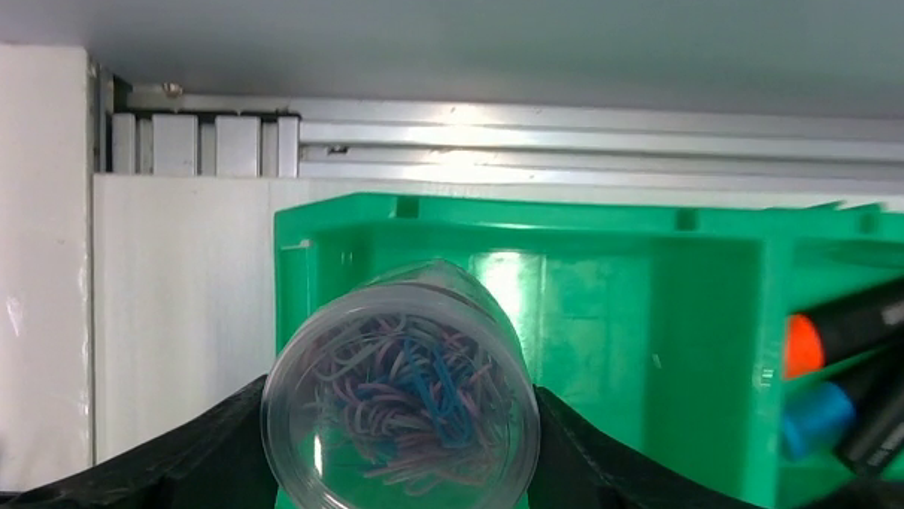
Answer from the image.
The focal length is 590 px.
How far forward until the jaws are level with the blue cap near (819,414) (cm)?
About 5.4 cm
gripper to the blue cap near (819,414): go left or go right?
Right
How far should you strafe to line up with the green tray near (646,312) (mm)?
Right 105 mm
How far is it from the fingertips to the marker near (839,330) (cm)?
About 21.8 cm
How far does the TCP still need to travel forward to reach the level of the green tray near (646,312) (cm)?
About 9.3 cm
